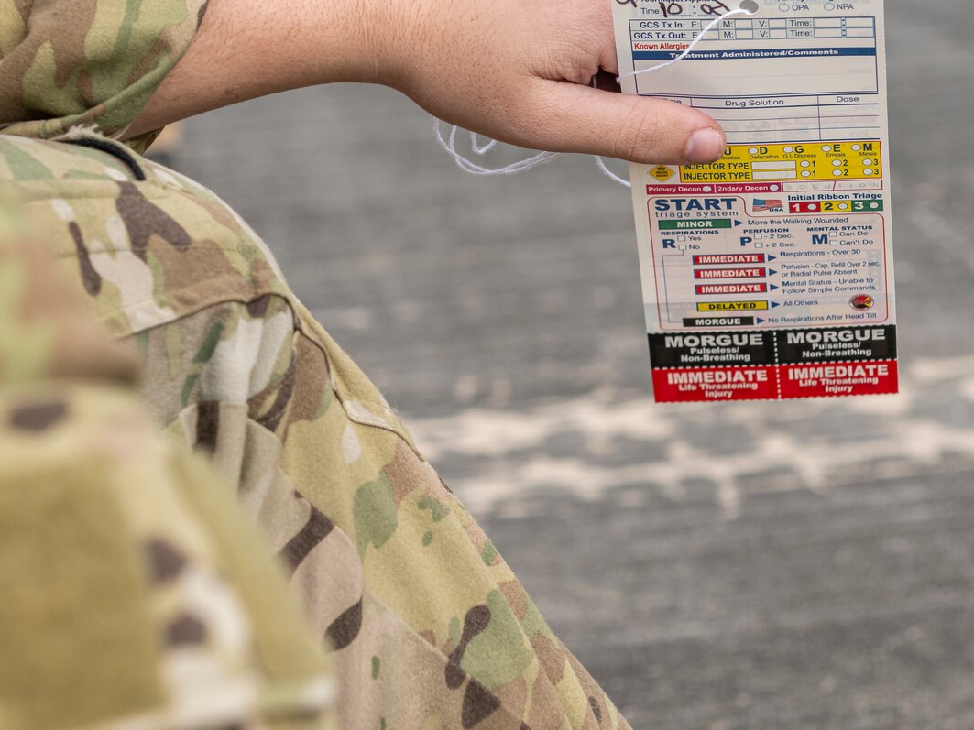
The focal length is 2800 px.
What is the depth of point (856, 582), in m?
1.601
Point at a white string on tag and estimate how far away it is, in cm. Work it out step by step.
Location: (543, 156)
Opposite edges: (459, 167), (756, 9)
Span in pixels = √((756 − 459)² + (167 − 9)²) = 336 px
Physical span ≈ 15.1 cm
Depth = focal length × physical span / span in pixels = 2800 × 15.1 / 336 = 125.8 cm
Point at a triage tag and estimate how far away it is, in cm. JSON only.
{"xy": [787, 150], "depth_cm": 114.2}
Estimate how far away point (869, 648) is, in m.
1.529
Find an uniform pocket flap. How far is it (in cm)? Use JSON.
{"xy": [21, 584], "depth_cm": 75.3}
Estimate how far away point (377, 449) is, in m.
1.042
